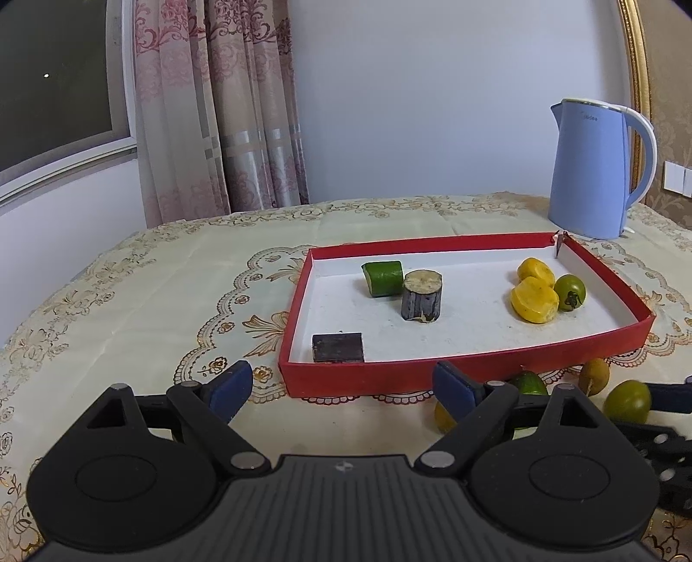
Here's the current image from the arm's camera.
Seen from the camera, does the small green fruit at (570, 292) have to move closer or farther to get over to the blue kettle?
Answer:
farther
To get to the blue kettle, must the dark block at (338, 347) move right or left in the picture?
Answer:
right
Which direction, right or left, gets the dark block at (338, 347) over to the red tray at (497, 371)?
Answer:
right
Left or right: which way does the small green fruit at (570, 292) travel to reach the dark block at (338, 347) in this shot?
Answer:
left
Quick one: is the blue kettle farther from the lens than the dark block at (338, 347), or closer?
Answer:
farther
